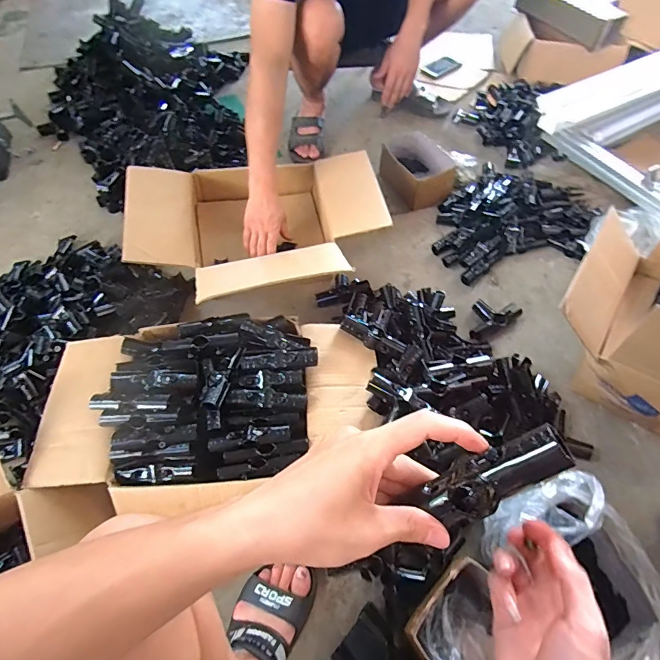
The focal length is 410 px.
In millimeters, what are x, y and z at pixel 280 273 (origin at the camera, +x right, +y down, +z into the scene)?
(-99, -113, 811)

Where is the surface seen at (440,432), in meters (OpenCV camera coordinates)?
(0.072, 0.066, 0.266)

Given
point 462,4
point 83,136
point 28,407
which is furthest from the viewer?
point 83,136

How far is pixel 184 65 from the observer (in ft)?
4.623

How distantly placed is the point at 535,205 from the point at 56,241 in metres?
1.237

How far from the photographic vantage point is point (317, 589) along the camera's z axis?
66.8cm

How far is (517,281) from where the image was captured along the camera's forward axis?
1.028m

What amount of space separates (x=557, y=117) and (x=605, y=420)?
0.812 m

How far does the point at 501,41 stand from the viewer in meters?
1.628

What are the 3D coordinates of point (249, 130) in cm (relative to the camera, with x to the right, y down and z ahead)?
(-18.0, -44.4, 91.2)

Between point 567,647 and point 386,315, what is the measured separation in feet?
1.872

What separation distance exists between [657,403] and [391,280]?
0.584 meters

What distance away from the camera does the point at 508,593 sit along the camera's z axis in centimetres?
32.8

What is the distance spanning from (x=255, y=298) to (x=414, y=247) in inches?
17.31

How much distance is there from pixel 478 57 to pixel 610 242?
125.4 centimetres

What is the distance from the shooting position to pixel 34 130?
130.1cm

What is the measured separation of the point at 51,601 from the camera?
0.797ft

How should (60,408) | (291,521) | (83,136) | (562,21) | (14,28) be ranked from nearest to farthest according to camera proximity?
(291,521)
(60,408)
(83,136)
(562,21)
(14,28)

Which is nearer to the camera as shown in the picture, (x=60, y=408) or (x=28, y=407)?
(x=60, y=408)

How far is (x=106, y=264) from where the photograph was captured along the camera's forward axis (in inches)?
38.13

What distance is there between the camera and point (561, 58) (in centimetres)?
144.3

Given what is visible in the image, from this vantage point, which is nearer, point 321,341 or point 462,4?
point 321,341

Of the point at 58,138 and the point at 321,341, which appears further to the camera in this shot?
the point at 58,138
